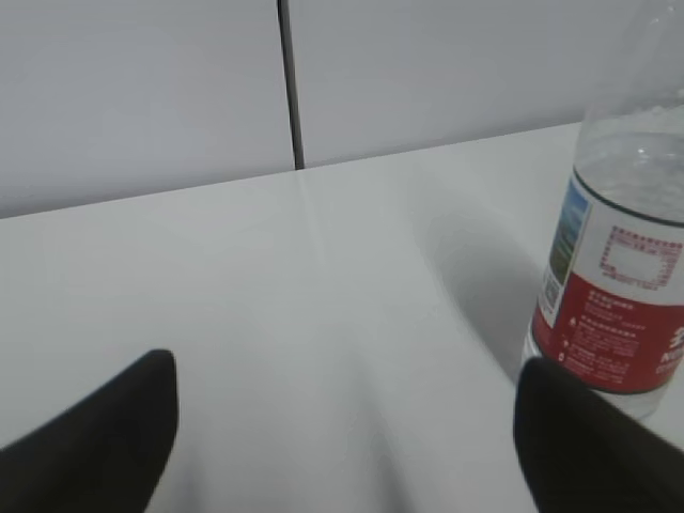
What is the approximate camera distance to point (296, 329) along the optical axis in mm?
299

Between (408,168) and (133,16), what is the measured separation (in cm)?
23.6

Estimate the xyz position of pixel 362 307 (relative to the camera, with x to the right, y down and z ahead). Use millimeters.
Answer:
(12, 41, 313)

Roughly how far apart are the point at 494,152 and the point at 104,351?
345 mm

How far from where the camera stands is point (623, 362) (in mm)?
211

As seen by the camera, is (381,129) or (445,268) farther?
(381,129)

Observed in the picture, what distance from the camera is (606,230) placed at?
0.621ft

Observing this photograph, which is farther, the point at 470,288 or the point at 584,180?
the point at 470,288

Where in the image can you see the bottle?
[626, 322]

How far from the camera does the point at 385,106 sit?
451 mm

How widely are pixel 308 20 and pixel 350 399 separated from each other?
279 mm

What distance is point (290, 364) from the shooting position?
0.915ft

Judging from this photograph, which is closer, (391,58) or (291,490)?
(291,490)

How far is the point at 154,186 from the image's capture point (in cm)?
44.1

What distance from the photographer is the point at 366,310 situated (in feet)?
1.019

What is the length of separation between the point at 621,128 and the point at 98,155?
0.372 m

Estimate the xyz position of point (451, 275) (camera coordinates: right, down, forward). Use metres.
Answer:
(0.070, 0.023, 0.334)

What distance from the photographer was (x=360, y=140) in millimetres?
463
